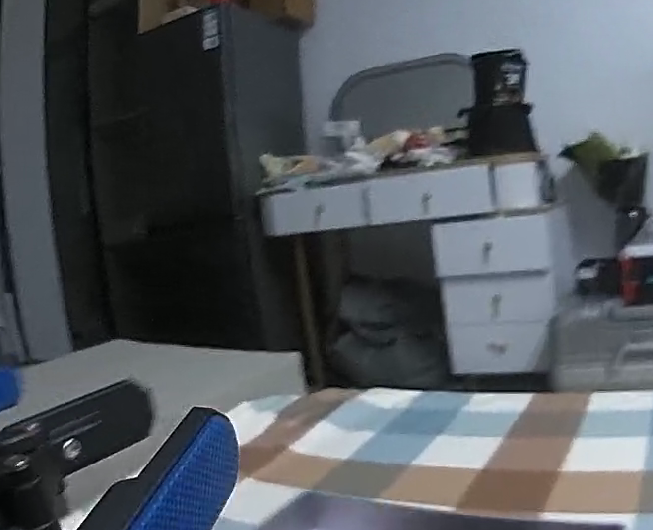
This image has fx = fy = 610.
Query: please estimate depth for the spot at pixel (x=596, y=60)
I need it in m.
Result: It's 1.85 m away.
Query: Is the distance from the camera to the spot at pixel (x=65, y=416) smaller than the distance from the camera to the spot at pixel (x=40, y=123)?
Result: yes
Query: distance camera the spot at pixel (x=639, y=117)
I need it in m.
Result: Looks like 1.81 m.
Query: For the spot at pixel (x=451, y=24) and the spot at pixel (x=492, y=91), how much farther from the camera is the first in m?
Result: The spot at pixel (x=451, y=24) is farther by 0.44 m.
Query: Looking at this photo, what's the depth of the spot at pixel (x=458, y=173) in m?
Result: The spot at pixel (x=458, y=173) sits about 1.69 m away.
